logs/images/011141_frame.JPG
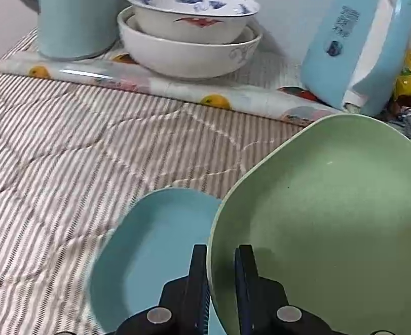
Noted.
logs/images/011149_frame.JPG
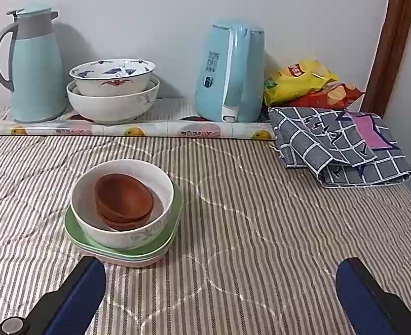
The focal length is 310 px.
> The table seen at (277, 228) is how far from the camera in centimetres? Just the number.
42.3
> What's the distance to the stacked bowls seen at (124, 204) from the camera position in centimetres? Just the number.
36.6
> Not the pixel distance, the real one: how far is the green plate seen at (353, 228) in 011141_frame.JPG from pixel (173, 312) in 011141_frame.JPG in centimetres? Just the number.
10.7
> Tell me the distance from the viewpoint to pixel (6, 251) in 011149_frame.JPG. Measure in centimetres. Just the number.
34.0
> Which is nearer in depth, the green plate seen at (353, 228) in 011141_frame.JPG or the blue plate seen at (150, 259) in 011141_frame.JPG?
green plate
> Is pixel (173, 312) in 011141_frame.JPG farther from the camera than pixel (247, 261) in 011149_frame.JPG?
Nope
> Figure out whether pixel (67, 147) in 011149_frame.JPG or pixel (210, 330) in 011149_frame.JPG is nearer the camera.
pixel (210, 330) in 011149_frame.JPG
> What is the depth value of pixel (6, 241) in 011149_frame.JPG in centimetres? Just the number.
35.2
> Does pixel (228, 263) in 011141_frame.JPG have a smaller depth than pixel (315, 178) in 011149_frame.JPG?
Yep
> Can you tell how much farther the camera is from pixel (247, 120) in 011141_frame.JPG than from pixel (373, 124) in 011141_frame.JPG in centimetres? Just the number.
23.1
